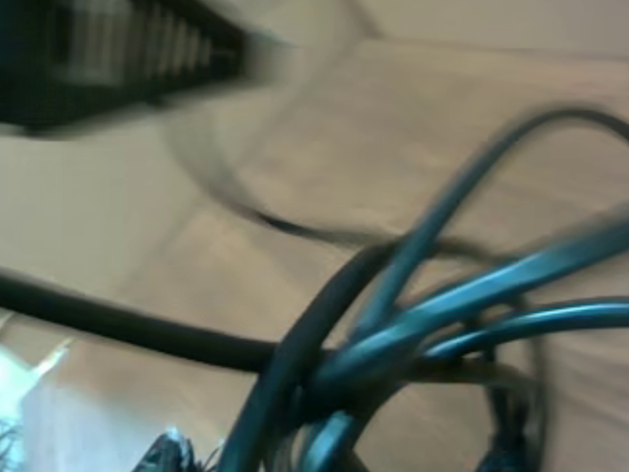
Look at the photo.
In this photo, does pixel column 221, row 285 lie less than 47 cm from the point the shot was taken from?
no
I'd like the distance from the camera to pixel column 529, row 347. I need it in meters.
It's roughly 0.490 m from the lens.
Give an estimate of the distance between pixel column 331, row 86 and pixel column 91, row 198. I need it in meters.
Roughly 0.407 m.
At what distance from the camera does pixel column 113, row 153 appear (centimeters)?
Estimated at 89.3 cm.
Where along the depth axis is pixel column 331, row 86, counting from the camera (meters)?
Estimated at 0.994 m.
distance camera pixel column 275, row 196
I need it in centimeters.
87.1 cm from the camera.
